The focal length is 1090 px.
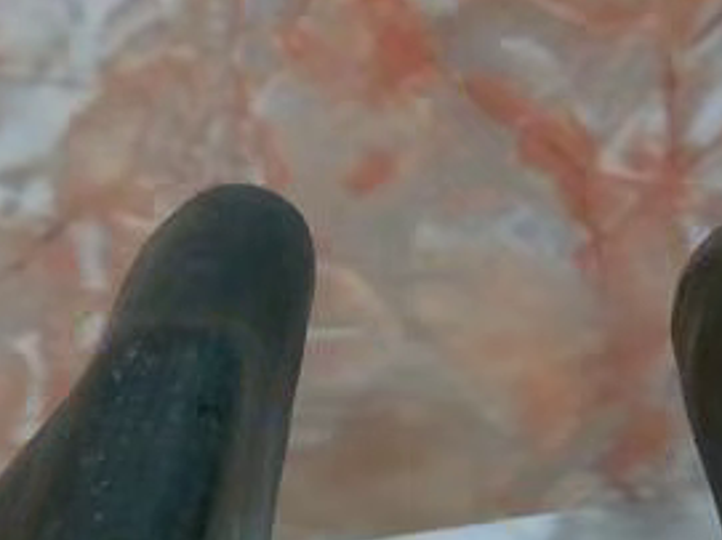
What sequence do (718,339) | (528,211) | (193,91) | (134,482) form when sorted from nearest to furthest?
(134,482) < (718,339) < (193,91) < (528,211)

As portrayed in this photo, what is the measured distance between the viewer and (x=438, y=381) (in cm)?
53.9

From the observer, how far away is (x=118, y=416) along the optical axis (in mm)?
64

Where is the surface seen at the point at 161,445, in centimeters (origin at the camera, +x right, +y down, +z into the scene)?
(-1.1, 1.0, 6.2)

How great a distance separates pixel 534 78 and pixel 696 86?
0.072 m

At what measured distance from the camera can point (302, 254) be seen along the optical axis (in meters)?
0.103

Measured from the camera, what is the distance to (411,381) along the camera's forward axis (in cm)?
53.5

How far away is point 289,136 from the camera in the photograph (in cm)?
42.2

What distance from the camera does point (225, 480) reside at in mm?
63

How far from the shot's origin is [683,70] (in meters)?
0.433

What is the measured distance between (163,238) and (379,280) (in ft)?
1.280

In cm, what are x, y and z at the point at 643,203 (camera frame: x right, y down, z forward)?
(12.6, -3.0, 47.9)

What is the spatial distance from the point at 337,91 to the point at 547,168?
0.334 ft

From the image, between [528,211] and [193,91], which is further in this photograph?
[528,211]

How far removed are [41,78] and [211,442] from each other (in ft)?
1.145

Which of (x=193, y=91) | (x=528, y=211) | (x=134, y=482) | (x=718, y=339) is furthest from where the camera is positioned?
(x=528, y=211)

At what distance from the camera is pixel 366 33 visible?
0.396 meters

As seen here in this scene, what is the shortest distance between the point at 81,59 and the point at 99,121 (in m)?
0.027

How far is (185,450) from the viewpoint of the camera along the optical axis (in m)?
0.062

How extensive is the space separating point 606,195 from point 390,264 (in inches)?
3.93

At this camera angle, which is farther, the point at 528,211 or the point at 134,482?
the point at 528,211

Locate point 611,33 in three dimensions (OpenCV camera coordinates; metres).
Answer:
(0.097, -0.092, 0.414)
